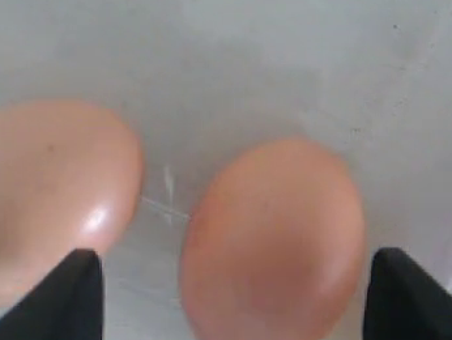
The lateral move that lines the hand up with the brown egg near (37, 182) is 4.1 cm to the left.
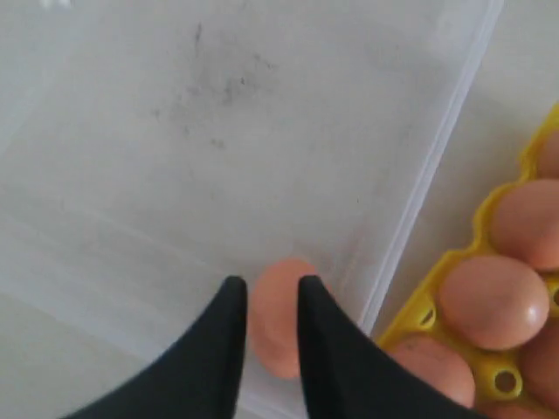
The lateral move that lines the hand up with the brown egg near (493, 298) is 9.1 cm to the right.
